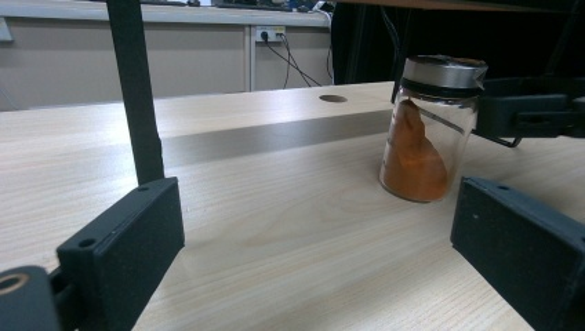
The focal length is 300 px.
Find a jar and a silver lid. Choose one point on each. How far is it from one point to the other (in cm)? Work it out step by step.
Jar: at (435, 109), depth ≈ 21.1 cm
Silver lid: at (438, 71), depth ≈ 20.0 cm
Difference in the image plane ≈ 2.4 cm
Depth difference = 21.1 - 20.0 = 1.1 cm
Straight-line distance = sqrt(difference in the image plane^2 + depth difference^2) = sqrt(2.4^2 + 1.1^2) = 2.6 cm
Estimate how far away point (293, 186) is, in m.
0.25
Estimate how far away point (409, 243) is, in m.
0.20
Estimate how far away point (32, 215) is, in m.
0.21
